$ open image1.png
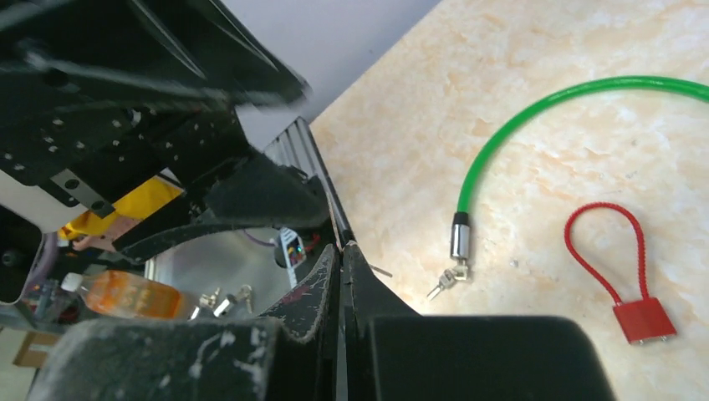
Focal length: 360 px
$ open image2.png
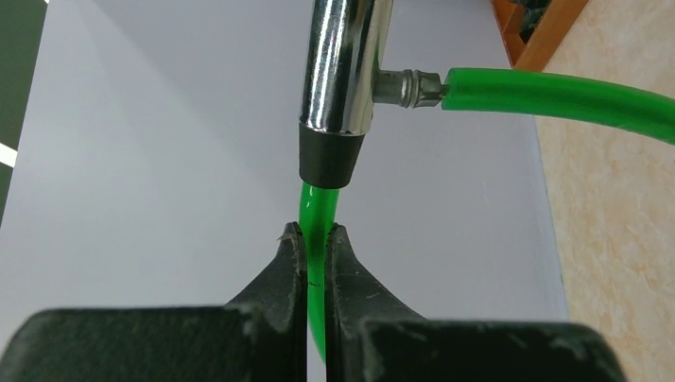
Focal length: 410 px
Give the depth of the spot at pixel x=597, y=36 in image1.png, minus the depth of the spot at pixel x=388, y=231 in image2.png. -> -244 mm
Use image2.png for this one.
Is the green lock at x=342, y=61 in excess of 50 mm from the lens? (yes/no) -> Yes
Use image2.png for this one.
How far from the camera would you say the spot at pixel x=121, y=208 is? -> Roughly 700 mm
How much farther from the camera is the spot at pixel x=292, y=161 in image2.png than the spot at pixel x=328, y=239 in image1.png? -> 144 mm
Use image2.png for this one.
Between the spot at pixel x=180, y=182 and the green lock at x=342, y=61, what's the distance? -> Roughly 671 mm
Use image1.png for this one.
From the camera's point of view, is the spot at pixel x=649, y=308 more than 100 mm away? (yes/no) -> Yes
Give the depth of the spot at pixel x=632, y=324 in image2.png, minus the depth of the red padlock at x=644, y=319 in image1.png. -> 215 mm
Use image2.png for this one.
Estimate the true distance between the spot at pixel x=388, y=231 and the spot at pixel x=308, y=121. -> Roughly 597 mm
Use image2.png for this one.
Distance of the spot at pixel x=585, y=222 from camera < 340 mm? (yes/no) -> No
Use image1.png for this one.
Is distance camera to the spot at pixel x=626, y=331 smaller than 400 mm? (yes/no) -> Yes
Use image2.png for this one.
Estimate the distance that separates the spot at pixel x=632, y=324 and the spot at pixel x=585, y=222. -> Roughly 145 mm
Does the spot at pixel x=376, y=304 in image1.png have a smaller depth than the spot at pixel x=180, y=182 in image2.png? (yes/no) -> Yes
